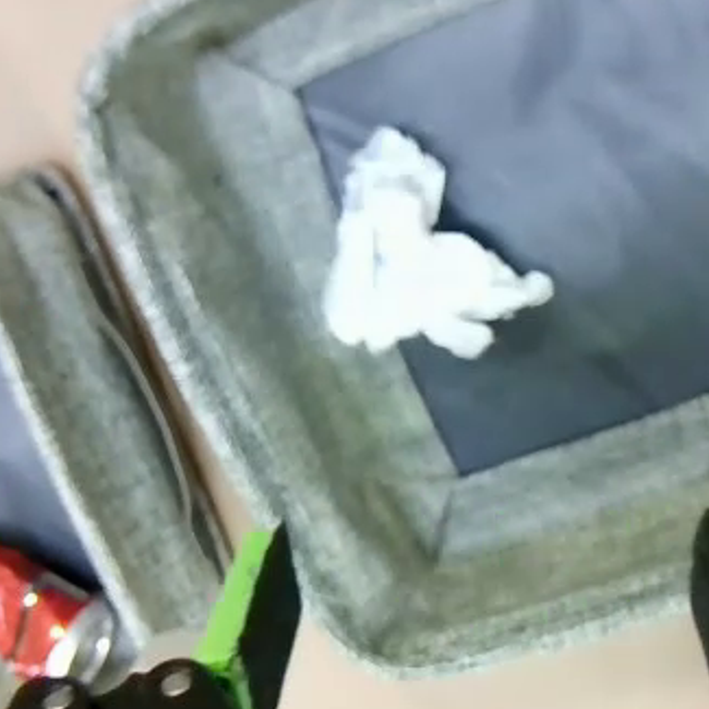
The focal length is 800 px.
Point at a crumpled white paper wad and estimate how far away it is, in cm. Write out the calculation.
Location: (413, 254)
Opposite edges: (343, 202), (483, 352)
Size in the image = sqrt((483 - 343)^2 + (352 - 202)^2) = 205 px
Physical size ≈ 7.3 cm
Distance from the camera = focal length * physical size / size in the image = 800 * 7.3 / 205 = 28.5 cm
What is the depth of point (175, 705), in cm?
9.2
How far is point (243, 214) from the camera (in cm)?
27.2
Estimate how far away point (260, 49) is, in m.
0.261
